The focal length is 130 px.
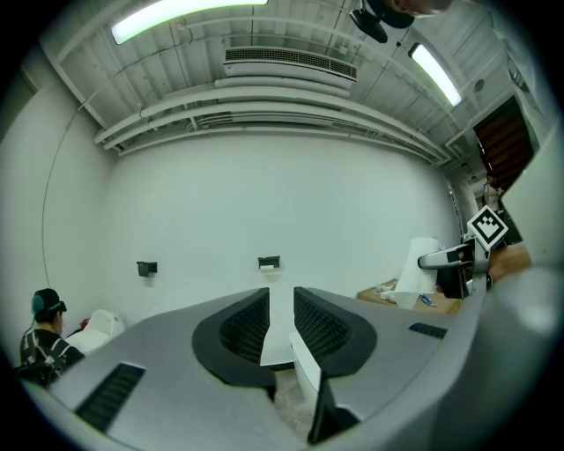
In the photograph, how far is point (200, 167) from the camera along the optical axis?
48.45 inches

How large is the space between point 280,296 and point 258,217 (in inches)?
28.93

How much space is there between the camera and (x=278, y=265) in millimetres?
1107

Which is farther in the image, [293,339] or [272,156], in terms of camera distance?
[272,156]

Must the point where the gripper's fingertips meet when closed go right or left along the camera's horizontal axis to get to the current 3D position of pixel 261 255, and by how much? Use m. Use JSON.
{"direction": "left", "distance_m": 0.194}

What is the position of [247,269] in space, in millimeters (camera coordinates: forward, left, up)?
(1086, 305, -399)

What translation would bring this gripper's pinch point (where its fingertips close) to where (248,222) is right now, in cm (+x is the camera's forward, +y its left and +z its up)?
(106.5, 32.0, 6.4)

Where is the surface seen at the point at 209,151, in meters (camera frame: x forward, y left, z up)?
(1.287, 0.832, 0.826)

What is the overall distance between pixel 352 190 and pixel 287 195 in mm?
780

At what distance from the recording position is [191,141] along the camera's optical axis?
4.229 ft

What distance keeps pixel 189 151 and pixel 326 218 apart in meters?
1.73

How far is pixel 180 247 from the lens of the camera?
104.3 centimetres

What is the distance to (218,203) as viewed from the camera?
1177 mm

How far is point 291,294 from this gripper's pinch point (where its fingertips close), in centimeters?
113.4

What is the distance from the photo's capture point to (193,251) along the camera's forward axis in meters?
1.05

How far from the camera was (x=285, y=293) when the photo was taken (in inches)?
42.61

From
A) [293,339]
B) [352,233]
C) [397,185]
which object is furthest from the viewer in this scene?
[397,185]

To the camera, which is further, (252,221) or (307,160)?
(307,160)

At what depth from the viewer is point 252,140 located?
138.4cm

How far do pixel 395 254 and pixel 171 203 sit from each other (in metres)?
2.58

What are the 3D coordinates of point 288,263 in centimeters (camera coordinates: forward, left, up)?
(114.2, -5.2, -35.6)

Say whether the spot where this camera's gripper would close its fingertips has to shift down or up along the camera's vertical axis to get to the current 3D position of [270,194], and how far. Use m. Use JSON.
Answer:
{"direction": "up", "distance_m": 0.339}

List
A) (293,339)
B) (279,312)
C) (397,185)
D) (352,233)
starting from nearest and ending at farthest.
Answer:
(293,339)
(279,312)
(352,233)
(397,185)

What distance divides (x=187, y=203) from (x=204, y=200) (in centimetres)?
18.2

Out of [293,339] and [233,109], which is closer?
[293,339]

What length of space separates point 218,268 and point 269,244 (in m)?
0.49

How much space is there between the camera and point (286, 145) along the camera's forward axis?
142.5cm
